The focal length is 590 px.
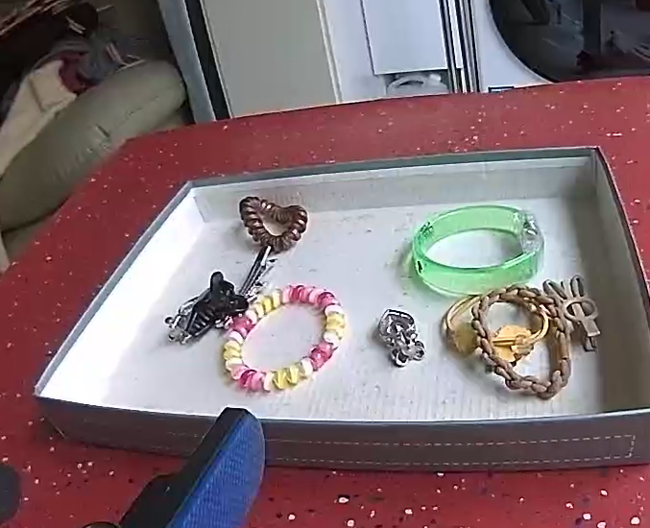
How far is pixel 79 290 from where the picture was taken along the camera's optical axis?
16.70 inches

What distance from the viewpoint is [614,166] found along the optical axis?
379 millimetres

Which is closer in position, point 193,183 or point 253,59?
point 193,183

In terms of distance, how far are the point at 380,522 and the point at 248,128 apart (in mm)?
466

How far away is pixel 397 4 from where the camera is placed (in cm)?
133.6

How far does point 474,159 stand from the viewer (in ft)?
1.192

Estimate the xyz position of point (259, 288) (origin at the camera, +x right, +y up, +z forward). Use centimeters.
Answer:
(-3.9, -1.4, 35.1)

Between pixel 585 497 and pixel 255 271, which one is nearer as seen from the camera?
pixel 585 497

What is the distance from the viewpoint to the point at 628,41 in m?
1.160

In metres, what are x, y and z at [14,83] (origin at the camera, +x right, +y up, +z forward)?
(-0.717, 0.389, 1.155)

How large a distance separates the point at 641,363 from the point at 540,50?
4.012ft

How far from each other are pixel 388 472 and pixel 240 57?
3.662ft

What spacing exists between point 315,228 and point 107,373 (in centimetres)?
16.6

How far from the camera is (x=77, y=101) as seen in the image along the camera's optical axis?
111.1 cm

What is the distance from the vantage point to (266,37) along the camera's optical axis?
45.45 inches

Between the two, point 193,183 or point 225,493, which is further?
point 193,183

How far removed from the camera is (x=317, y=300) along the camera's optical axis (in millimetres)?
323

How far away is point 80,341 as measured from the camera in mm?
312

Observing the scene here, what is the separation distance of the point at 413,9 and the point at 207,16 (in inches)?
19.80

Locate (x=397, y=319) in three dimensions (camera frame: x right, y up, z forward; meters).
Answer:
(0.036, -0.028, 0.294)

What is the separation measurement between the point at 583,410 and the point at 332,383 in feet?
0.381

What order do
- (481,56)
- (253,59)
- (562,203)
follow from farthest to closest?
1. (481,56)
2. (253,59)
3. (562,203)

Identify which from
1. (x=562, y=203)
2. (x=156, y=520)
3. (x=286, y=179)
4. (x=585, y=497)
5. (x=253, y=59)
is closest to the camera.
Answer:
(x=156, y=520)
